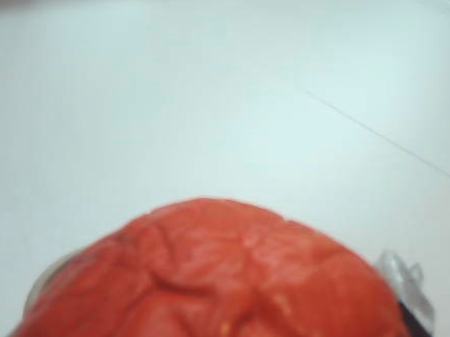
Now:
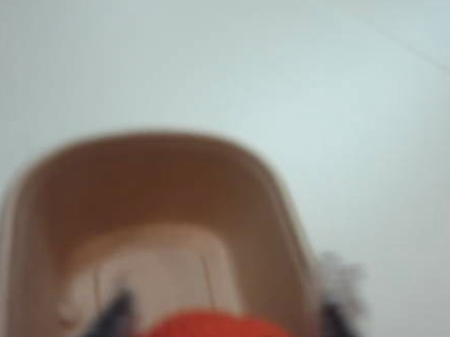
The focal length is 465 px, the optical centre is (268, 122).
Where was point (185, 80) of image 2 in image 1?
[162, 172]
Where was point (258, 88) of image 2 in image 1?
[226, 173]
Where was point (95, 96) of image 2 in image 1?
[84, 195]
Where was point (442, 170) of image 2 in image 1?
[386, 236]
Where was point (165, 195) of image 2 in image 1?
hidden
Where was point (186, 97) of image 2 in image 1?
[164, 188]
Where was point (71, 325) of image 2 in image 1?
out of view
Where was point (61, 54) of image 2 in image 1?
[50, 158]
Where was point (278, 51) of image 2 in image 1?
[242, 135]
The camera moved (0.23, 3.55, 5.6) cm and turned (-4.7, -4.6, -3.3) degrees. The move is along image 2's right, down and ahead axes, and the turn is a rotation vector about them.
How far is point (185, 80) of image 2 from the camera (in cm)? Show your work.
Match in image 1: (162, 172)
Lens distortion: small
With the camera's turn undone = (162, 172) rotated by (4.7, 4.6, 3.3) degrees = (200, 128)
Shift in y = 128 - 80 = 48 px
Pixels from centre = 128 - 122 = 6 px
Depth = (focal length × move down - pixels from centre × move ahead) / shift = (465 × 3.55 - 6 × 5.6) / 48 = (1650.75 - 33.6) / 48 = 1617.15 / 48 = 33.7 cm
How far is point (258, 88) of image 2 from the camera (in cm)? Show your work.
Match in image 1: (226, 173)
Lens distortion: small
With the camera's turn undone = (226, 173) rotated by (4.7, 4.6, 3.3) degrees = (262, 133)
Shift in y = 133 - 88 = 45 px
Pixels from centre = 133 - 122 = 11 px
Depth = (focal length × move down - pixels from centre × move ahead) / shift = (465 × 3.55 - 11 × 5.6) / 45 = (1650.75 - 61.6) / 45 = 1589.15 / 45 = 35.3 cm
